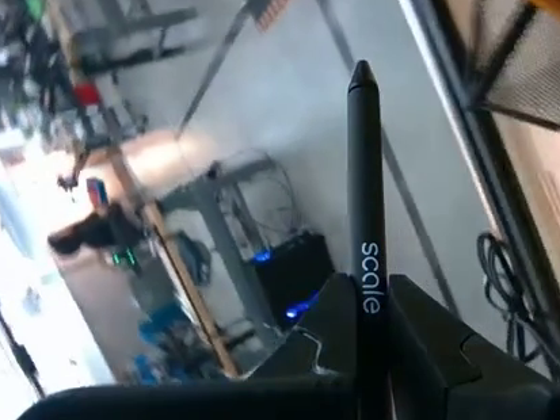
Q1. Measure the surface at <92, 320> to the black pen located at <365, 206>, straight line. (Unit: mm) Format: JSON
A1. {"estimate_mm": 3590}

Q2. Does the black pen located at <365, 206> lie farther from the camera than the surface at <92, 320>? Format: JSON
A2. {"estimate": false}

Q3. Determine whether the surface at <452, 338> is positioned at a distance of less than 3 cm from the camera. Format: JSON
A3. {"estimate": false}

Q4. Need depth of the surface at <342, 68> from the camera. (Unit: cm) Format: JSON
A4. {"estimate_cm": 195.4}

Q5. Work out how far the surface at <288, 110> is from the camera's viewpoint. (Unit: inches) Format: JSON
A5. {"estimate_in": 101.7}

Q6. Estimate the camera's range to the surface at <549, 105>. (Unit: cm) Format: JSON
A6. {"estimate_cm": 27.1}

